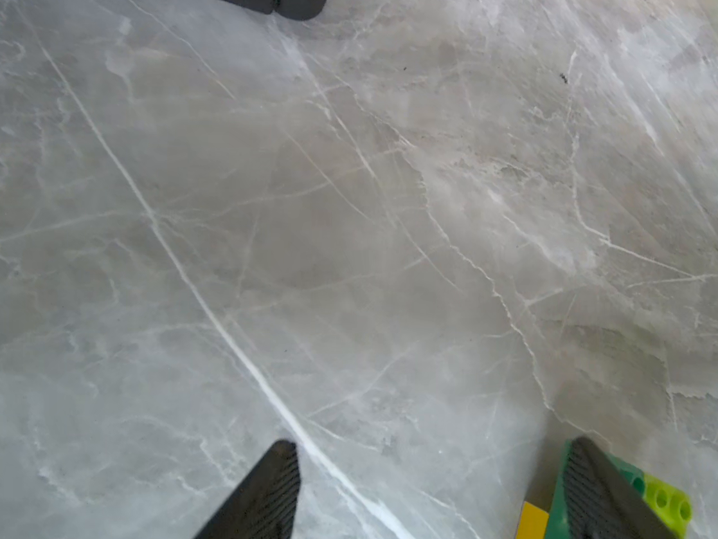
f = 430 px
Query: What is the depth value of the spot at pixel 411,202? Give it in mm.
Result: 223 mm.
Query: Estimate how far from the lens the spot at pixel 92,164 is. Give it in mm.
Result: 189 mm or so.
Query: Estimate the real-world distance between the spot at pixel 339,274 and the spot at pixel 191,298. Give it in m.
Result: They're about 0.061 m apart.
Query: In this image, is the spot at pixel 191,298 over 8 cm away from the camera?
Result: yes
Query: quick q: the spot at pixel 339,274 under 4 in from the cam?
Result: no
